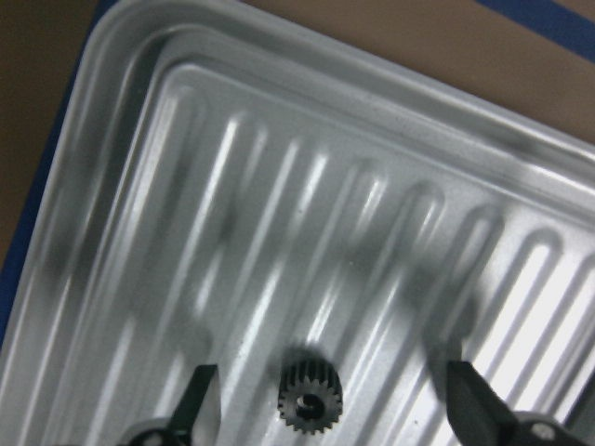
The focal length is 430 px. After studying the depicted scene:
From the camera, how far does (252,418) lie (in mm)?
154

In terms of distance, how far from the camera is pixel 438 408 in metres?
0.149

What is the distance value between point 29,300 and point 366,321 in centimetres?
11.8

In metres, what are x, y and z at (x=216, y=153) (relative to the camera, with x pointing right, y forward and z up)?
(-0.027, 0.138, 0.022)

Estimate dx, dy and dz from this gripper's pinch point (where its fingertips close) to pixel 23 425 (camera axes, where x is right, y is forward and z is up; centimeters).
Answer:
(-11.5, 0.1, -1.8)

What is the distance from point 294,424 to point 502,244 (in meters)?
0.088

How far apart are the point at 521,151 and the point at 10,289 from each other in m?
0.178

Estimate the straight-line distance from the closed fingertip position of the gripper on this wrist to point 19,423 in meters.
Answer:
0.118

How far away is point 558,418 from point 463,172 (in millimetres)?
92

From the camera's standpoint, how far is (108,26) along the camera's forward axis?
0.430 ft

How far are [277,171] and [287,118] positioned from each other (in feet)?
0.055

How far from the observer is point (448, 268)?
140mm

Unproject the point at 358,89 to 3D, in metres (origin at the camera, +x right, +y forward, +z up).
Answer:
(0.018, 0.132, 0.041)

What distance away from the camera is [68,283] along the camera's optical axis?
0.149 m

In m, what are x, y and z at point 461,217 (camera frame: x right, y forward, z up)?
(0.051, 0.137, 0.002)

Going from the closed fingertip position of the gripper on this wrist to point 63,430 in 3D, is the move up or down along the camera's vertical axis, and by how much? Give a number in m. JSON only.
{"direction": "down", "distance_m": 0.019}

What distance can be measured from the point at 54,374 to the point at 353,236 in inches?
4.67

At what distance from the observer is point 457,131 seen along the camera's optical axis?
133 mm

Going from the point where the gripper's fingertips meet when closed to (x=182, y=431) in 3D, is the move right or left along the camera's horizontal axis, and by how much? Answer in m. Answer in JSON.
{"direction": "left", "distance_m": 0.042}

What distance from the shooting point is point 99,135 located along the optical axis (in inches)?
5.46

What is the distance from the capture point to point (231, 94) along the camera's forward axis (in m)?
0.135

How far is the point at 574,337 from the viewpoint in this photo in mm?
143
